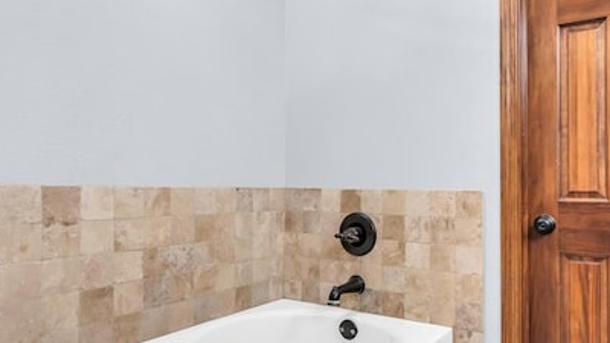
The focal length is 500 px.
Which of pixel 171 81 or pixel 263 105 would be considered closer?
pixel 171 81

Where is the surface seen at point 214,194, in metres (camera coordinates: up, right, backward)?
(-0.09, -0.33, -1.90)

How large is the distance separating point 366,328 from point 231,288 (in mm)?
551

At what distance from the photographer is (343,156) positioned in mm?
2049

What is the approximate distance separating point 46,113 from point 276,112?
96 centimetres

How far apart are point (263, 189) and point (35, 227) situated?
90 cm

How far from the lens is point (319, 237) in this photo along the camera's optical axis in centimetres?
208

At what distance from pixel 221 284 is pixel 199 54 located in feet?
2.79

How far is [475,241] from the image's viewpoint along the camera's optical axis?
1.66m

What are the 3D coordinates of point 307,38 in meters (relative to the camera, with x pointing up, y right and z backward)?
(0.57, 0.02, -2.19)

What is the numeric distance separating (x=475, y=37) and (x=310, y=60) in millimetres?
727

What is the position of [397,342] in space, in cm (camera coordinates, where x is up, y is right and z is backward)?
(-58, 31, -162)

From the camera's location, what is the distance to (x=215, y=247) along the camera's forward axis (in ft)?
6.20

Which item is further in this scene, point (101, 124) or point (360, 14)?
point (360, 14)

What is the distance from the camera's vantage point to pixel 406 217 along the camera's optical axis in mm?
1834

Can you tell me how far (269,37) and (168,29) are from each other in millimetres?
527

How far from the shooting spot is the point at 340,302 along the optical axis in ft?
6.57

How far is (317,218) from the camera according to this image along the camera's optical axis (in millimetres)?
2091

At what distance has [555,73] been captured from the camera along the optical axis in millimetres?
1632

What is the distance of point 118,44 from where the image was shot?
1.62 metres
